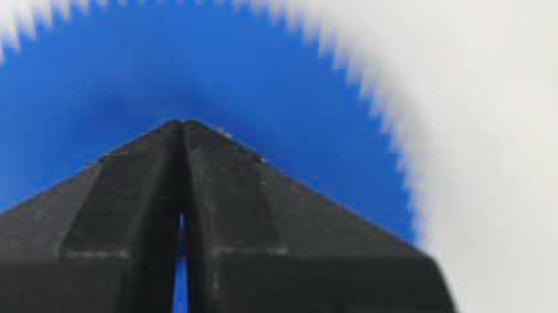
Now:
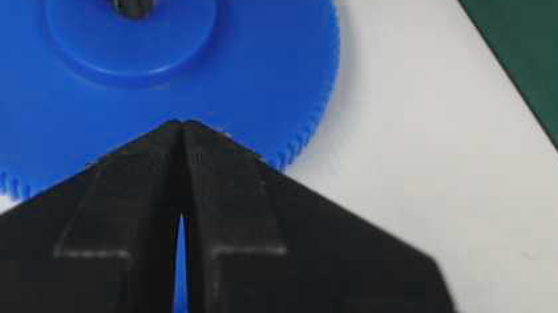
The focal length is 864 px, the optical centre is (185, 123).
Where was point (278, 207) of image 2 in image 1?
on the gripper
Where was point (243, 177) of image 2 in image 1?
on the gripper
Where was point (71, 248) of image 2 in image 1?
on the gripper
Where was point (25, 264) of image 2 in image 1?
on the gripper
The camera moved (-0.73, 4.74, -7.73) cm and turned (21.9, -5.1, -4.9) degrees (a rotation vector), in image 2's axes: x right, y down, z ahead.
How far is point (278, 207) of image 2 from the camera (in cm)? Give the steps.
Match in image 1: it moves with the camera, so can't triangulate
Depth by eye ≈ 10.4 cm
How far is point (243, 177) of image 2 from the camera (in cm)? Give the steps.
Match in image 1: it moves with the camera, so can't triangulate
Depth by eye ≈ 11.5 cm
